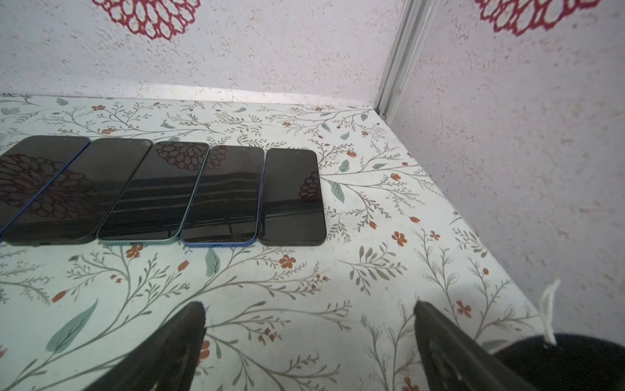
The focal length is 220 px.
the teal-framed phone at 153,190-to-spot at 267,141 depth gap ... 105 mm
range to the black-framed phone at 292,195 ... 261 mm
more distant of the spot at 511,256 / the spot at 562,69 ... The spot at 511,256
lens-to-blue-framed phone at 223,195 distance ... 249 mm
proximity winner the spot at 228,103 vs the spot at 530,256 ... The spot at 530,256
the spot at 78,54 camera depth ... 370 mm
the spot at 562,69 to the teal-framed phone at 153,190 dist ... 457 mm
